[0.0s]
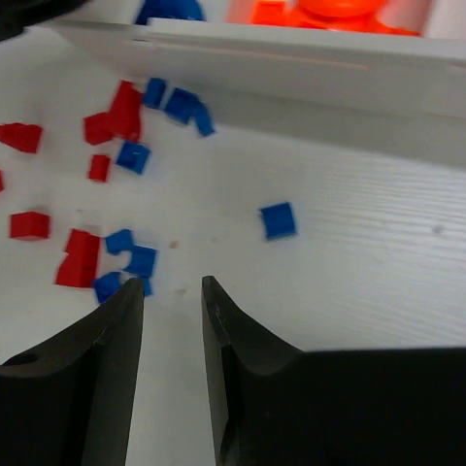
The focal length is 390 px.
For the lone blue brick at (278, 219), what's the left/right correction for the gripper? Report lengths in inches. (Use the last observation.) 2.1 right
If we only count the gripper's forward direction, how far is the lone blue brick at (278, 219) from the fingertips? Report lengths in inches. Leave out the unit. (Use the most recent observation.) 1.9
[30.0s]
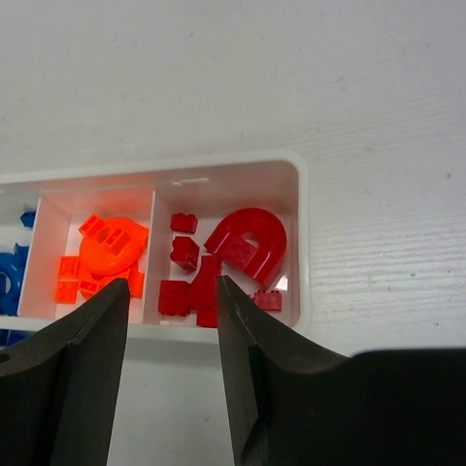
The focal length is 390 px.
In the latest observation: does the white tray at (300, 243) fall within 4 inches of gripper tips yes
